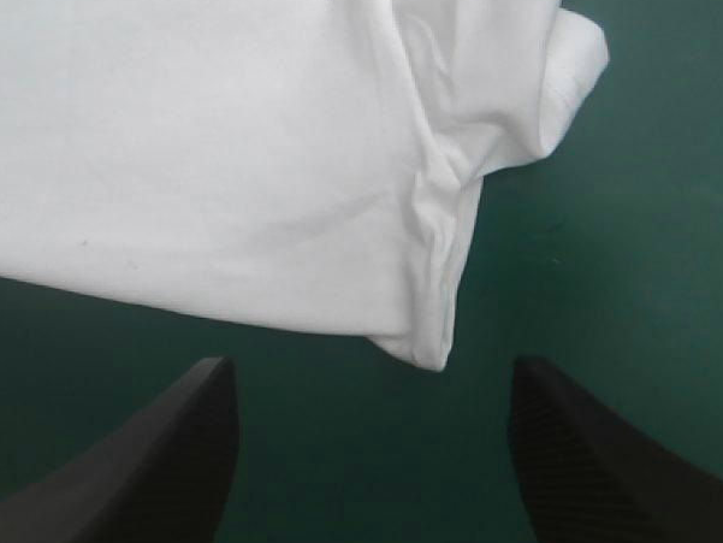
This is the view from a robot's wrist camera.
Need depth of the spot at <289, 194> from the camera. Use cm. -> around 20.2 cm
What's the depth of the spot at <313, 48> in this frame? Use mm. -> around 193 mm
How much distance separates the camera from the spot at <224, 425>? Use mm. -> around 114 mm
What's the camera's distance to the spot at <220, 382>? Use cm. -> around 11.0 cm
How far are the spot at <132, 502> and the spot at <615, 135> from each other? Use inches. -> around 6.6 in
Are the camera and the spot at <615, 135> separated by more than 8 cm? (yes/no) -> yes
